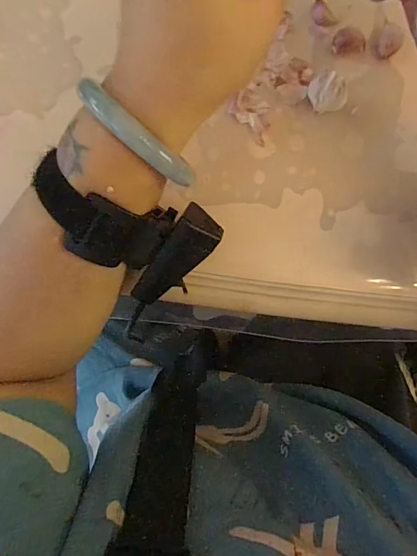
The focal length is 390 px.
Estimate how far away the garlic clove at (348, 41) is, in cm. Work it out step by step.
Edges: (331, 42), (366, 42)
Real span ≈ 2.6 cm
Span in pixels = 366 - 331 = 35 px
Distance from the camera = focal length × real span / span in pixels = 390 × 2.6 / 35 = 29.0 cm
